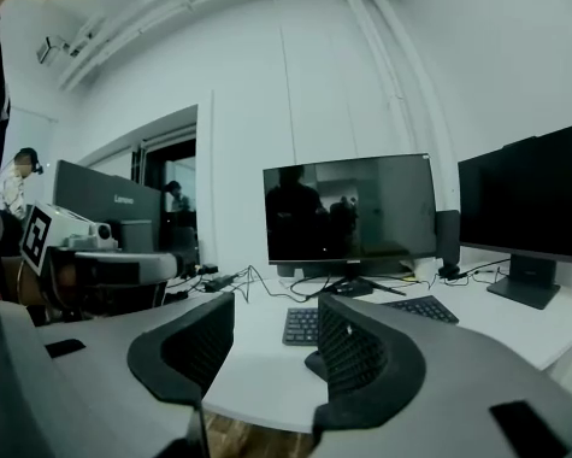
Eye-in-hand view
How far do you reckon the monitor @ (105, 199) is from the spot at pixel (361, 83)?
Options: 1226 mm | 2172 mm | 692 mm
1226 mm
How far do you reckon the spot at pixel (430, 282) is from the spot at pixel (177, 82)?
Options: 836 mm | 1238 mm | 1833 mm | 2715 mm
1833 mm
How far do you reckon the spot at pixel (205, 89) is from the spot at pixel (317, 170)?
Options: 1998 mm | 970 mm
970 mm
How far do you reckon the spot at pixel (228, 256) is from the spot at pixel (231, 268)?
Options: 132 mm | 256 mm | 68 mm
68 mm
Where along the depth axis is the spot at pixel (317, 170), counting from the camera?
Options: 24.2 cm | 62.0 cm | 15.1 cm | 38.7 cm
62.0 cm
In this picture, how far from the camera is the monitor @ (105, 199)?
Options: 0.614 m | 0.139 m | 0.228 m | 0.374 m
0.374 m
